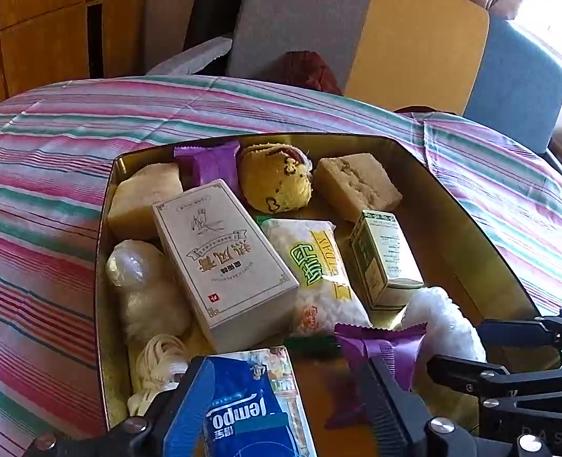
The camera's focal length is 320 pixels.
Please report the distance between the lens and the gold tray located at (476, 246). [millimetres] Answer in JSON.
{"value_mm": 237}
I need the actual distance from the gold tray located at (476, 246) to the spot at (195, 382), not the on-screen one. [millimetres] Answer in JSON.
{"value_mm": 245}
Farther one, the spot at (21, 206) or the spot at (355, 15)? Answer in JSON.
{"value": "spot at (355, 15)"}
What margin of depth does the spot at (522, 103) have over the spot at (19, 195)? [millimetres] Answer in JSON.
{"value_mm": 532}
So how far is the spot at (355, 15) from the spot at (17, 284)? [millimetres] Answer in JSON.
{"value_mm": 1017}
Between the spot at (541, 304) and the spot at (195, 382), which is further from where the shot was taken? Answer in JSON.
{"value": "spot at (541, 304)"}
